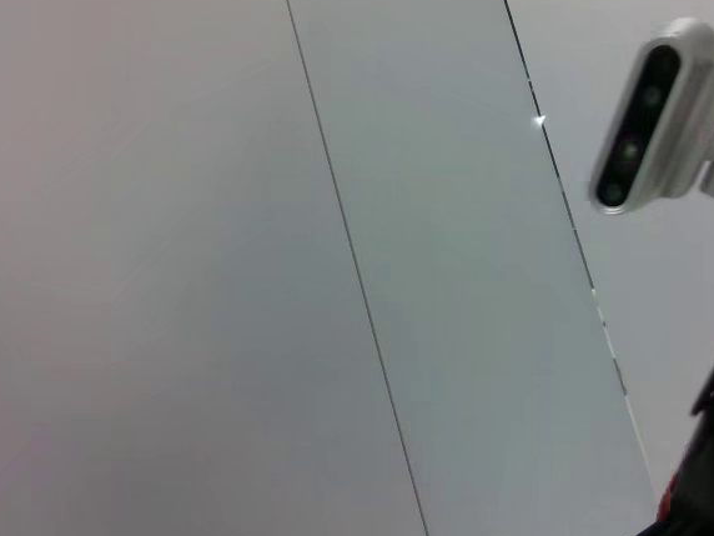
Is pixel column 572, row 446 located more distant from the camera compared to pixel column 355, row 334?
Yes.
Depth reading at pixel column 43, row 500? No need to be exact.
15 inches.
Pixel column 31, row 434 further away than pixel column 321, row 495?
No.
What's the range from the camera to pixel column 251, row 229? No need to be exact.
21 inches.
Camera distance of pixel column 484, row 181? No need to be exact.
31 inches.
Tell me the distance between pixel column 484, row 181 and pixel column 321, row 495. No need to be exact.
16 inches.
